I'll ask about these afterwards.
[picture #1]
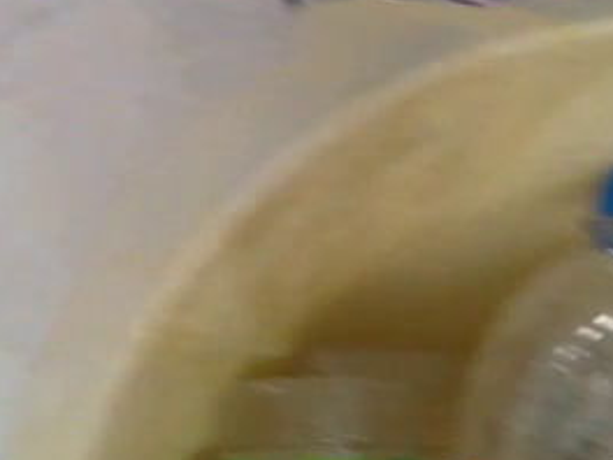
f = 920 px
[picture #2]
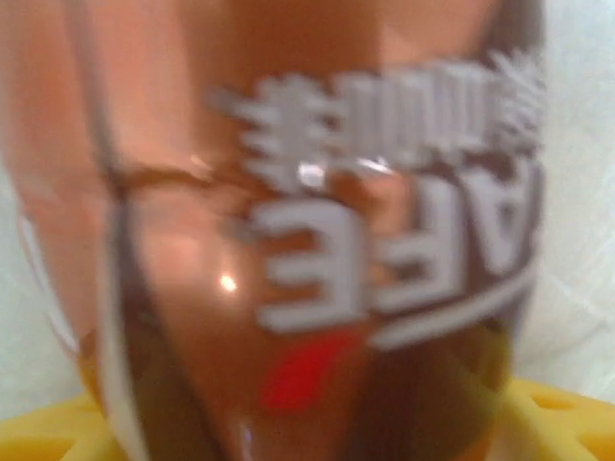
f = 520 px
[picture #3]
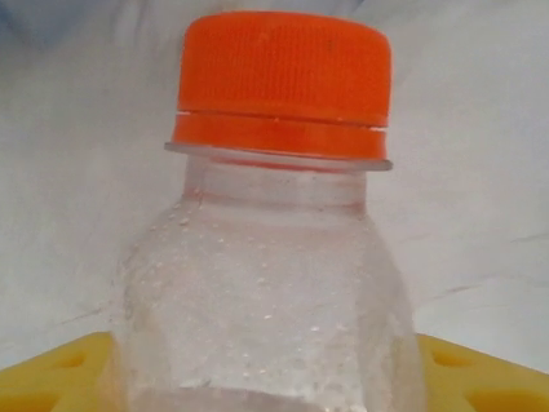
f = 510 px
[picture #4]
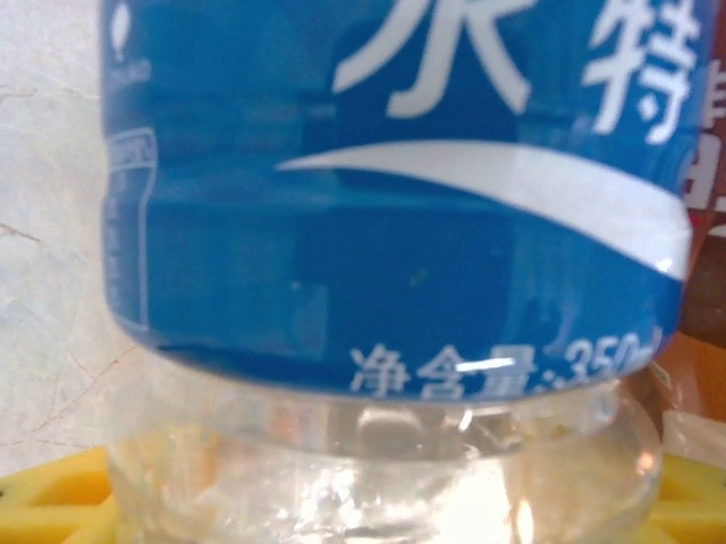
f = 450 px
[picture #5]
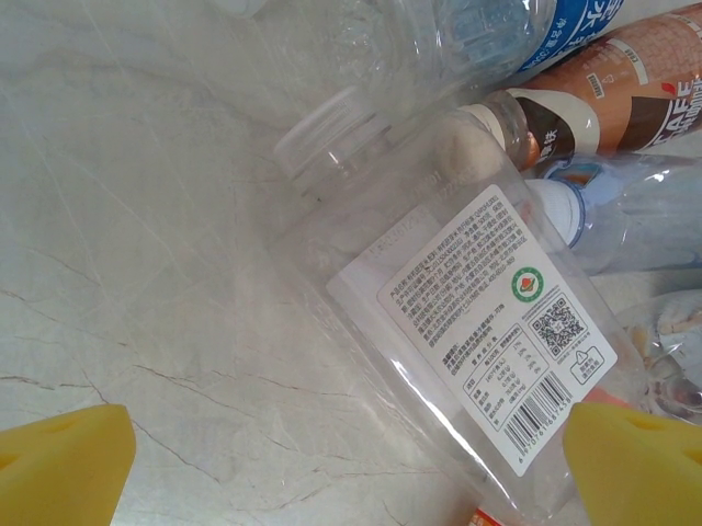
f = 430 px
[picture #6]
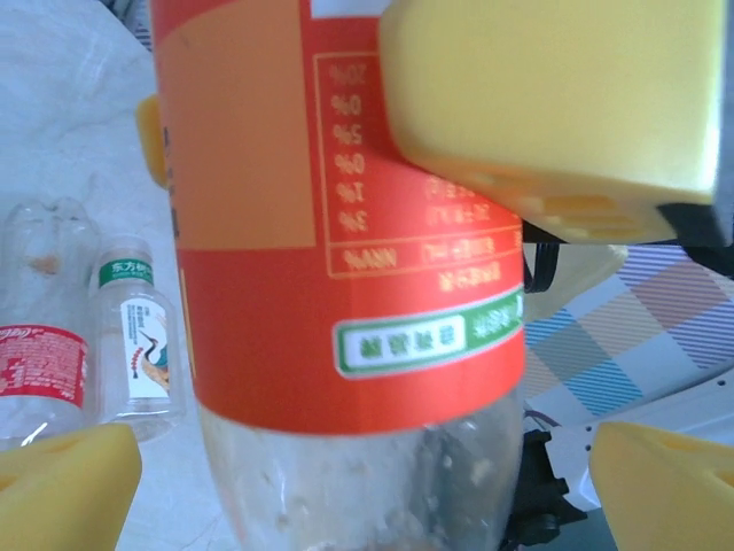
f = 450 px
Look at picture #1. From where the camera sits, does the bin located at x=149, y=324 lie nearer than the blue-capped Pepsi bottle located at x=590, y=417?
Yes
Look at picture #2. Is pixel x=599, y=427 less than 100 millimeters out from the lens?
Yes
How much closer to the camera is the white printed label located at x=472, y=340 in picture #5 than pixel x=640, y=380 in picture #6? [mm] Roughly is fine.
533
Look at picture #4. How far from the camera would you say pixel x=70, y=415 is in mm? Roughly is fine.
93
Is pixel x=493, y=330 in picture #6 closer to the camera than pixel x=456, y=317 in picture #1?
Yes
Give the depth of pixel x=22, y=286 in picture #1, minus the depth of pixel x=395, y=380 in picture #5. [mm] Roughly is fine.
323
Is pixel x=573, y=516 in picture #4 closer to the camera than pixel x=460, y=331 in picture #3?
Yes
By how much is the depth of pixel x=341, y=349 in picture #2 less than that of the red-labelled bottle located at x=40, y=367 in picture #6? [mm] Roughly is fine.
193
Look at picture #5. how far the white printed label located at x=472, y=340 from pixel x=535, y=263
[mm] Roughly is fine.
37
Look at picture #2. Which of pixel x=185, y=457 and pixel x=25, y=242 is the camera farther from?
pixel x=25, y=242
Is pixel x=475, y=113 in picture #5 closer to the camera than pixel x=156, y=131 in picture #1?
Yes
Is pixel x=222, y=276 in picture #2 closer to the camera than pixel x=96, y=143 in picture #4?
Yes
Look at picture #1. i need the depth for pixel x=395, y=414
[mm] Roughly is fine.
301
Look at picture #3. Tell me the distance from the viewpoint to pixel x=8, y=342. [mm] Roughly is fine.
183
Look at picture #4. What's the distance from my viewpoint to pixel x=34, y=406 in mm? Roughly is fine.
92
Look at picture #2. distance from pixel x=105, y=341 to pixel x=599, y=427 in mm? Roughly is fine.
66
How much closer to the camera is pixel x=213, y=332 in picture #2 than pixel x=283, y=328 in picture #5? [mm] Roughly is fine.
114
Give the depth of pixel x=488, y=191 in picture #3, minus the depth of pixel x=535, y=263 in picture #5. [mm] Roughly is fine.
73
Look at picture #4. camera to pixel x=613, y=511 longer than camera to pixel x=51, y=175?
No
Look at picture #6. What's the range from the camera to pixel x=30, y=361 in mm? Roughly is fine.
254
